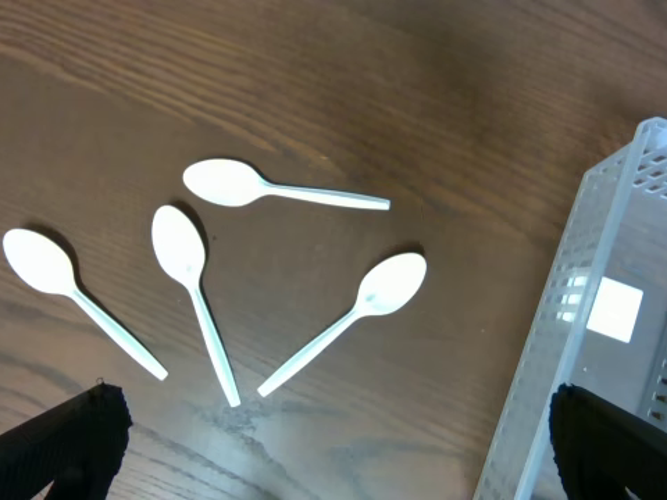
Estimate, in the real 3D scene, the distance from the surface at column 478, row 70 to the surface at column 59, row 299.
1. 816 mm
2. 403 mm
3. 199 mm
2

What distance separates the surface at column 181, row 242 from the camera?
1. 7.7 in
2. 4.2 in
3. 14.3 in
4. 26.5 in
3

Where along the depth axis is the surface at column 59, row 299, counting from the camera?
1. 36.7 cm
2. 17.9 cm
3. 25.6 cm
1

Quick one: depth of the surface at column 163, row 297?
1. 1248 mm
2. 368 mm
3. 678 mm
2

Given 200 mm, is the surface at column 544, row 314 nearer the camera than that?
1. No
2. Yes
1

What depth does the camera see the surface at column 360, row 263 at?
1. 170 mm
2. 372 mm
2

